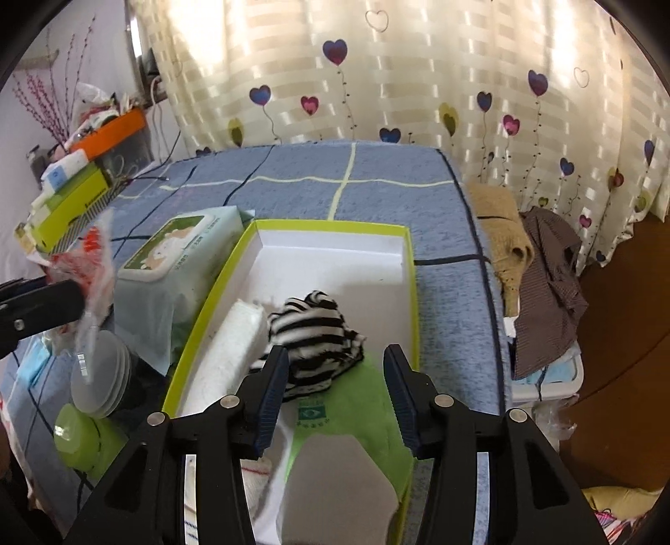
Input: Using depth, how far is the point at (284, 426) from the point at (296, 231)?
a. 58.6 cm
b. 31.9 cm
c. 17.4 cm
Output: c.
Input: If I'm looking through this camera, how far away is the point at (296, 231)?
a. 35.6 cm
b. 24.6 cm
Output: b.
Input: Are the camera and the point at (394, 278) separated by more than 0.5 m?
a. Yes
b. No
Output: b.
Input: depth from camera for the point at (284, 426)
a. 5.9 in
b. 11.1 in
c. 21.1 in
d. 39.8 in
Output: a.
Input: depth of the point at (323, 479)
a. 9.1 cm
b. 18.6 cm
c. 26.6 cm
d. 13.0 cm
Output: a.
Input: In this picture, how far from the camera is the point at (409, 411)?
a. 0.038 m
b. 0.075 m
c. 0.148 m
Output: b.
